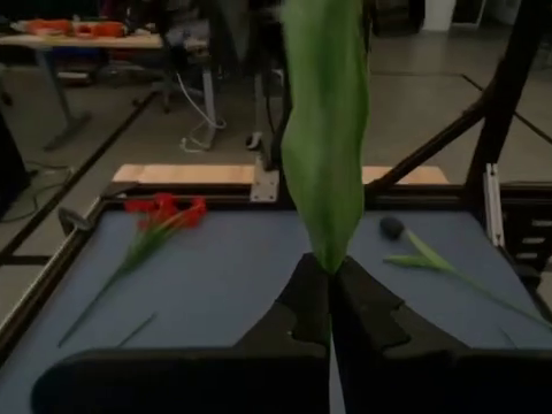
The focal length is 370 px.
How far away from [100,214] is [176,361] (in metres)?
0.77

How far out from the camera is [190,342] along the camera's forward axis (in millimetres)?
496

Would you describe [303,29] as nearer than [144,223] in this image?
Yes

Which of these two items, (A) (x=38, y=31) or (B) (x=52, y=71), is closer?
(A) (x=38, y=31)

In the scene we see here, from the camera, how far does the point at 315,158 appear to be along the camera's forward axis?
89mm

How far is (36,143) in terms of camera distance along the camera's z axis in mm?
3089

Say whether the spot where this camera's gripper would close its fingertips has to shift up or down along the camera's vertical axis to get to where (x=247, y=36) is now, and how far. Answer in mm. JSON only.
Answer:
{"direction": "up", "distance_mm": 125}

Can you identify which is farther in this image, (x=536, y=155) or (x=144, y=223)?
(x=536, y=155)

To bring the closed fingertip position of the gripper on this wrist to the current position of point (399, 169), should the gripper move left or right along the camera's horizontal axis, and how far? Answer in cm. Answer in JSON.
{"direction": "right", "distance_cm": 22.0}

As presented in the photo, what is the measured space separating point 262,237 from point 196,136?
2694 millimetres

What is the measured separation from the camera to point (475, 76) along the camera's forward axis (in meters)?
4.54

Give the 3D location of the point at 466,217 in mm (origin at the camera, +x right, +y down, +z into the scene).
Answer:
(378, 22, 714)

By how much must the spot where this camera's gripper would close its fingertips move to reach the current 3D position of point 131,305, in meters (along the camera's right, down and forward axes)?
(-0.225, 0.122, 0.441)

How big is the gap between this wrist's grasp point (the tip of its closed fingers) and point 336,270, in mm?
17

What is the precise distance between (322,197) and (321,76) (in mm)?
28

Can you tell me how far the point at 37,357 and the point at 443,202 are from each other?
2.357ft

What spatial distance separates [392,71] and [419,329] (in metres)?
5.16

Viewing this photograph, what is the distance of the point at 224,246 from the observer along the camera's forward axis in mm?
654

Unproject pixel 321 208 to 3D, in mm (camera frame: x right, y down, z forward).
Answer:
(11, 0, 93)

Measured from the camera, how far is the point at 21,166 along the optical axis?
8.074 feet

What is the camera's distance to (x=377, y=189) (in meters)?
0.73

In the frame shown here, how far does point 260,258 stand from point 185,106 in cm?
349.6

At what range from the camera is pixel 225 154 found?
9.540ft

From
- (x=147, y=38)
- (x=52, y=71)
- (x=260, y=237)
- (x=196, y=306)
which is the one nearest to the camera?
(x=196, y=306)

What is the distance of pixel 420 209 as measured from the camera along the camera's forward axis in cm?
73.9

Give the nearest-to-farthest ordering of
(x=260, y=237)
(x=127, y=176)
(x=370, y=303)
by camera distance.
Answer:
(x=370, y=303)
(x=260, y=237)
(x=127, y=176)

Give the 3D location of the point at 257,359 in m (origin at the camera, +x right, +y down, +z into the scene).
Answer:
(-0.002, 0.014, 0.035)
